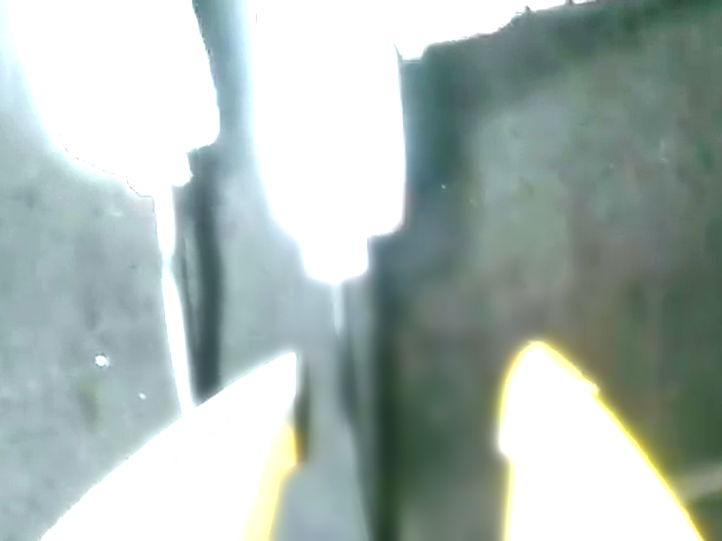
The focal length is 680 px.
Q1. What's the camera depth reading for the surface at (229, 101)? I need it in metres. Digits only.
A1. 0.147

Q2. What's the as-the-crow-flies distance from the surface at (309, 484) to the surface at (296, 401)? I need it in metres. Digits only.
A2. 0.033

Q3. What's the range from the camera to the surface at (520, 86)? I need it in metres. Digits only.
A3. 0.133

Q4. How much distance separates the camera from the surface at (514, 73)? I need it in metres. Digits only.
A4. 0.133

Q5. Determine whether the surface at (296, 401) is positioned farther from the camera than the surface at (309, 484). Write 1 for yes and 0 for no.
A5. 0

